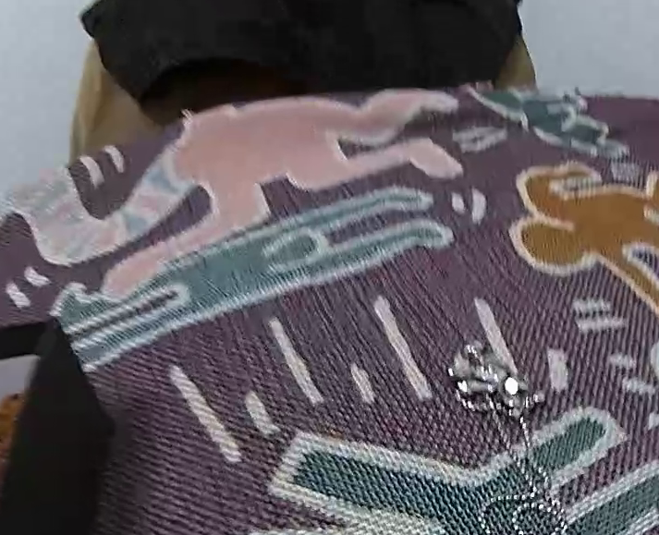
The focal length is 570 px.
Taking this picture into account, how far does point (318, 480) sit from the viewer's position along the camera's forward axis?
186mm

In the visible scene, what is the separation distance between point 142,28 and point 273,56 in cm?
13.8

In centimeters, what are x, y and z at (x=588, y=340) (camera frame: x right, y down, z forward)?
(11.3, 3.0, 23.1)

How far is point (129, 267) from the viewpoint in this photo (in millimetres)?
304

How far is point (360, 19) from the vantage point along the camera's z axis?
56.6 centimetres

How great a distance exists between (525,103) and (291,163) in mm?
199

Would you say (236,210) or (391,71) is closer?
(236,210)

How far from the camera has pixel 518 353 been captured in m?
0.227

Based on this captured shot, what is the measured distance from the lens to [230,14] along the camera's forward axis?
0.522m

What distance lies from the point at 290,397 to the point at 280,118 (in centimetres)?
23.8

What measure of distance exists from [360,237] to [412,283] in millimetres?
46

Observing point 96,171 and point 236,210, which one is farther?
point 96,171

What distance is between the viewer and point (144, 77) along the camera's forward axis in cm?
49.5

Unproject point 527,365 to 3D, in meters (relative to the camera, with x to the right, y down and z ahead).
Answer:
(0.081, 0.039, 0.221)

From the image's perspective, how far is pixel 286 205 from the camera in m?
0.339

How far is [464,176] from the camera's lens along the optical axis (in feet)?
1.176

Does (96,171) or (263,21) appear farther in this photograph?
(263,21)

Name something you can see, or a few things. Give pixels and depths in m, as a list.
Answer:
- black coat (307, 10): 0.567 m
- black jewelry box (56, 435): 0.166 m
- patterned blanket (335, 343): 0.240 m
